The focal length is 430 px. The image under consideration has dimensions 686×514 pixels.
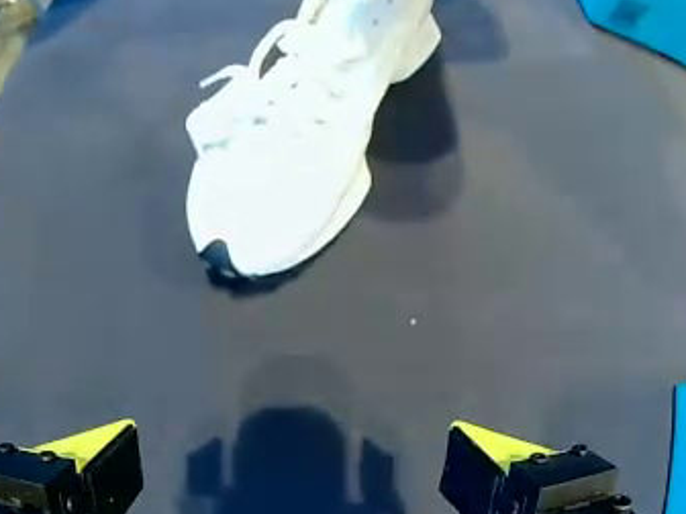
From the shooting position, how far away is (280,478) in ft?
0.775

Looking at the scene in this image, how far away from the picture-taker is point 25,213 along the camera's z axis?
273 millimetres

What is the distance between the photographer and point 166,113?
31.0cm

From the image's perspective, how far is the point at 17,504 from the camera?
55mm

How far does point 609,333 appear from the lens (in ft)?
0.932

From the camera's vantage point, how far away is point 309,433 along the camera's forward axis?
9.72 inches

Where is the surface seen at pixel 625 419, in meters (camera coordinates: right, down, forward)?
(0.224, 0.121, 0.264)

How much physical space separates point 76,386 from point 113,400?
0.030m

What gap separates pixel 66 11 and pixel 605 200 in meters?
0.577

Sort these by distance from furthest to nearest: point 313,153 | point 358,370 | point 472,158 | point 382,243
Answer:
point 472,158 → point 382,243 → point 358,370 → point 313,153

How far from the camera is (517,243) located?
11.77 inches

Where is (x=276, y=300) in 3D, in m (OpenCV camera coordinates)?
(-0.042, 0.028, 0.271)

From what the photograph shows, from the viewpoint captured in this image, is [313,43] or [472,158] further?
[472,158]

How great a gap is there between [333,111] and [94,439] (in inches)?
8.26

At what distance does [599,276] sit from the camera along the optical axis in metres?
0.298

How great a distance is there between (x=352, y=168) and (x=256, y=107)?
0.220 feet

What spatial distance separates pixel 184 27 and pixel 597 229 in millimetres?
405

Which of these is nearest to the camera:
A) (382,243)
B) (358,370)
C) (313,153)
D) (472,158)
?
(313,153)

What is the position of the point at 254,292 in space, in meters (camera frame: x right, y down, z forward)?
(-0.057, 0.023, 0.271)

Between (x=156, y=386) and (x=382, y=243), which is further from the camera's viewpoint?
(x=382, y=243)

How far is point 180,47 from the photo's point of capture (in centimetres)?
33.4

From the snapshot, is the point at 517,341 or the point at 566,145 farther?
the point at 566,145

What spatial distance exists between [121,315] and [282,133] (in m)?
0.159
